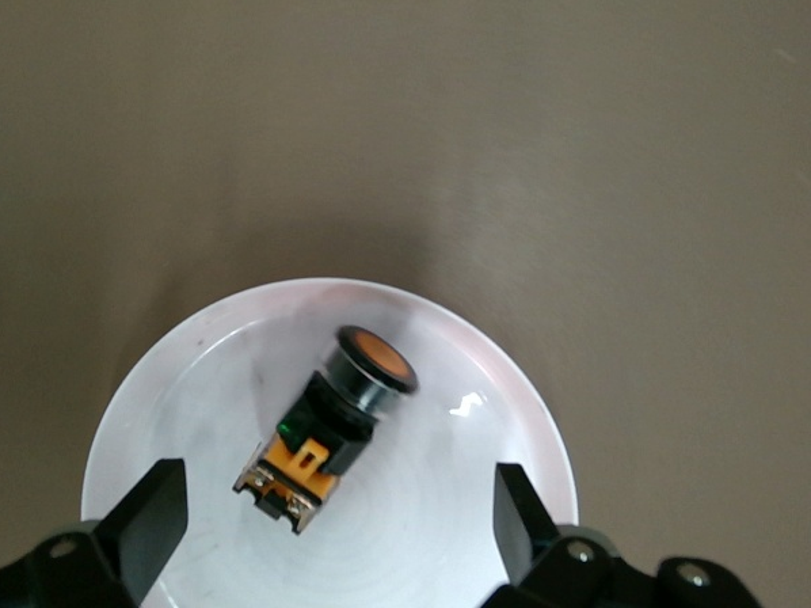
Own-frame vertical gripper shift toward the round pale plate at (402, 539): down
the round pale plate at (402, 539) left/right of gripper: right
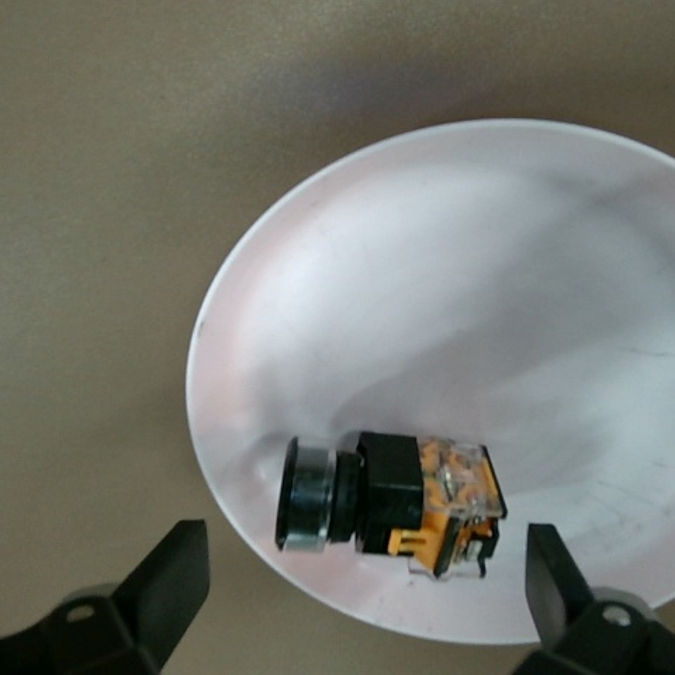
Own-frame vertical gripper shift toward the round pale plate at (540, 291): up
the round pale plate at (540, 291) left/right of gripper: right
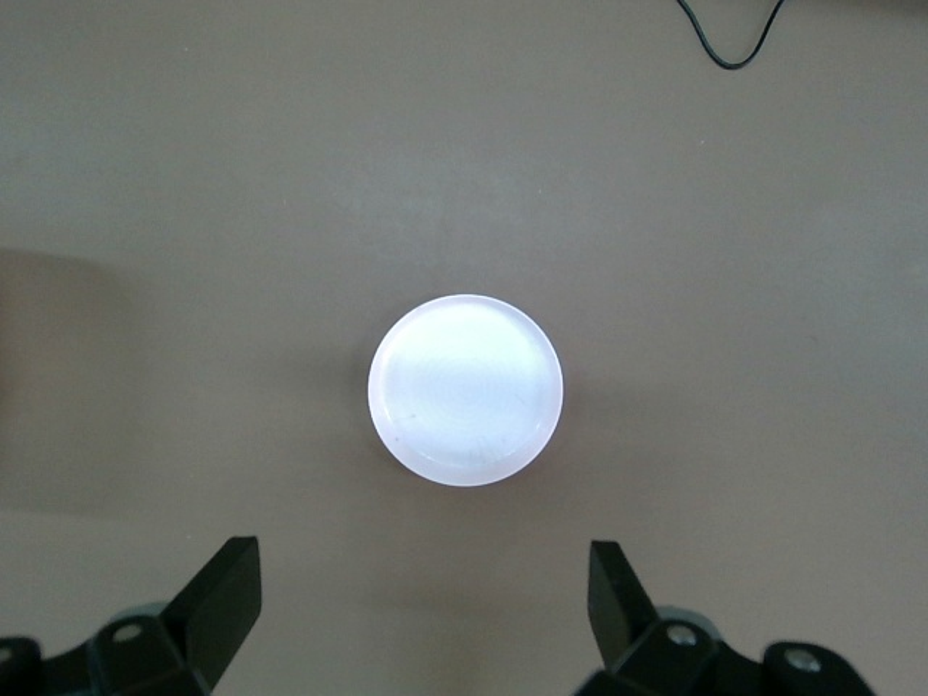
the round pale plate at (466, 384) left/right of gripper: right
